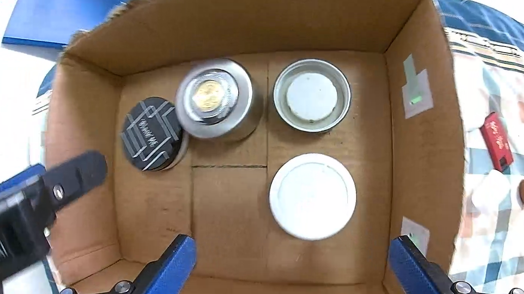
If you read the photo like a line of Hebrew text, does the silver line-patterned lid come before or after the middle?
after
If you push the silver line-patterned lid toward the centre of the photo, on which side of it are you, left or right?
left
